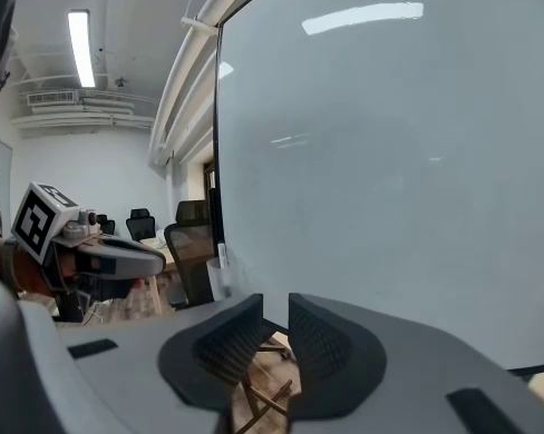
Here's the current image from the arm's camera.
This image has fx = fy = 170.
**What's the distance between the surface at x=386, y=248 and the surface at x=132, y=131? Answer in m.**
3.951 meters

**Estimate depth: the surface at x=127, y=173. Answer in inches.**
97.7 inches

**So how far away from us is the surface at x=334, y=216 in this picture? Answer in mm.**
231 millimeters

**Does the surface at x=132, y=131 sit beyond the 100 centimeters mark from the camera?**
yes

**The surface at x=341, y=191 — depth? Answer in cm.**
22.1 centimeters

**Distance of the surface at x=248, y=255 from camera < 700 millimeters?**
yes

